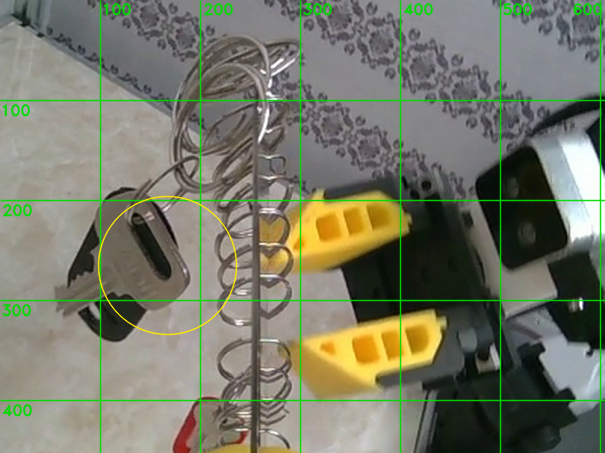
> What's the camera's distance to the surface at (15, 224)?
58.0cm
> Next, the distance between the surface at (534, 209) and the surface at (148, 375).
41.0cm
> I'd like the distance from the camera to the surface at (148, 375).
53.1cm
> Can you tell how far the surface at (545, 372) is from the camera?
53.0cm
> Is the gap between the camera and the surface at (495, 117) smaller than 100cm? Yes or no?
yes
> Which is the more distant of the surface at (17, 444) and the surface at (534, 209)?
the surface at (17, 444)
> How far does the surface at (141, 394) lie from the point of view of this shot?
51.3cm
